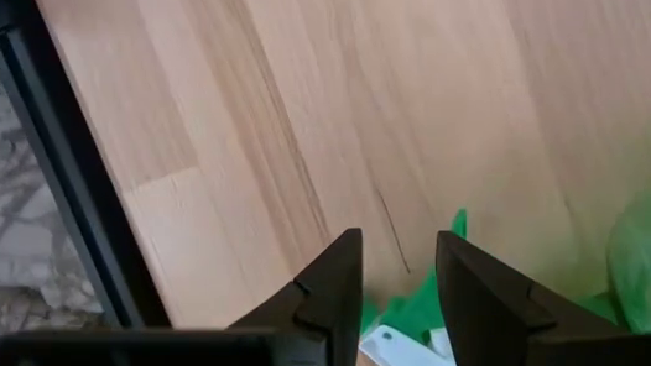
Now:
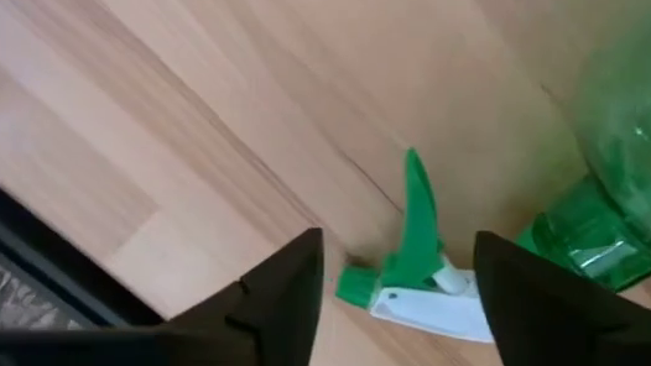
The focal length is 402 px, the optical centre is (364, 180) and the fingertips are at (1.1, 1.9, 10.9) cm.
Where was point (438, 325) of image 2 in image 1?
out of view
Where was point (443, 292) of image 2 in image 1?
[433, 350]
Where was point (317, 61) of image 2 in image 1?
[389, 101]
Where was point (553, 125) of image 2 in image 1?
[564, 234]
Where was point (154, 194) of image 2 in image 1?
[198, 150]
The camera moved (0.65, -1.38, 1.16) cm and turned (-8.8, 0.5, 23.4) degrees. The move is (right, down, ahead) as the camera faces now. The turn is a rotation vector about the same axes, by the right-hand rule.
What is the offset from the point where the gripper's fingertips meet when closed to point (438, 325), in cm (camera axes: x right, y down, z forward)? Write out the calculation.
In image 1: out of view, so can't triangulate
Estimated depth ≈ 15.4 cm
Right of the camera = (x - centre x) * depth / focal length = (438 - 364) * 15.4 / 402 = 2.8 cm
Down from the camera = (y - centre y) * depth / focal length = (325 - 180) * 15.4 / 402 = 5.6 cm
From the fingertips = (right, down, depth) - fingertips = (2.8, 5.6, 15.4) - (1.1, 1.9, 10.9) = (1.7, 3.7, 4.5) cm
Between the fingers? no
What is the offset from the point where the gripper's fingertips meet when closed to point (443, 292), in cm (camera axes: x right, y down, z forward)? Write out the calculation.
In image 1: (433, 350)
Lens distortion: small
Without the rotation = (433, 350) rotated by (8.8, -0.5, -23.4) degrees = (473, 245)
Shift in y = 245 - 292 = -47 px
Pixels from centre = 245 - 180 = 65 px
Depth = (focal length * move down - pixels from centre * move ahead) / shift = (402 * (-1.38) - 65 * 1.16) / (-47) = (-554.76 - 75.4) / (-47) = -630.16 / (-47) = 13.4 cm
Right of the camera = (x - centre x) * depth / focal length = (443 - 364) * 13.4 / 402 = 2.6 cm
Down from the camera = (y - centre y) * depth / focal length = (292 - 180) * 13.4 / 402 = 3.7 cm
From the fingertips = (right, down, depth) - fingertips = (2.6, 3.7, 13.4) - (1.1, 1.9, 10.9) = (1.5, 1.8, 2.5) cm
Between the fingers? no
